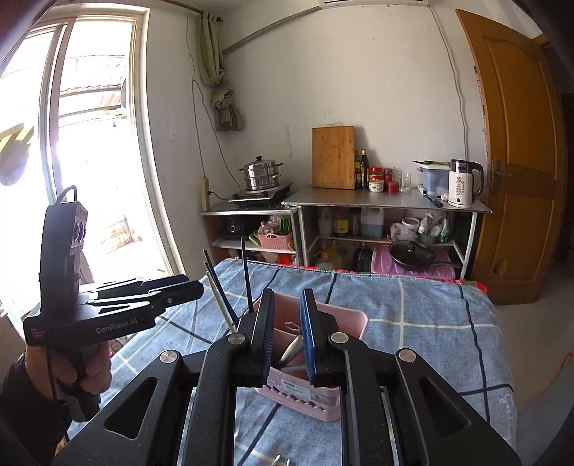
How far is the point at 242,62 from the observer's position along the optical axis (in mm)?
1350

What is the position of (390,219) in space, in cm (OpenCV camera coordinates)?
(72.9, -14.5, 141.5)

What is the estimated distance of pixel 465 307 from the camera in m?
0.344

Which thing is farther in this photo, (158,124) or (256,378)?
(158,124)

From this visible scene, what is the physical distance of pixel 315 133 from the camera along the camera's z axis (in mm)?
1418

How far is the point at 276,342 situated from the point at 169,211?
1286 millimetres

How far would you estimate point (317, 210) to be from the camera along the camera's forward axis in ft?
4.973

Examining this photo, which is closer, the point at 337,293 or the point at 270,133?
the point at 337,293

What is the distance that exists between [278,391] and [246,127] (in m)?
1.780

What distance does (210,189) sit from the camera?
1.541 m

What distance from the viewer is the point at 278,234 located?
1.357 meters

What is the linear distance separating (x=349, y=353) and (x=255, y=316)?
0.046m

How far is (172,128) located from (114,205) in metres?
2.769

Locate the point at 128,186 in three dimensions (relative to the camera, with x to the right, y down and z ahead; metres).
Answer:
(-2.382, -0.825, 2.675)

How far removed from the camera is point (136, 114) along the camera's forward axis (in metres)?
0.978

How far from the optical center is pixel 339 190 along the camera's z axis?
140.9 centimetres

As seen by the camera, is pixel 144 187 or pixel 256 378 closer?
pixel 256 378
